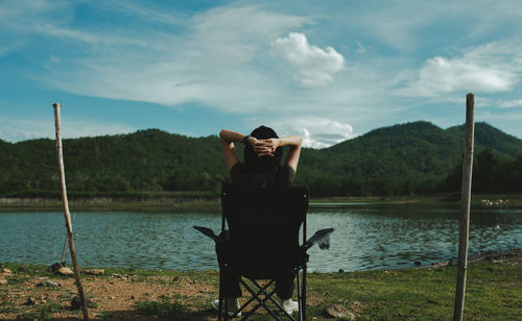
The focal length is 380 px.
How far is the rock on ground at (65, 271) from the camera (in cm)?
722.9
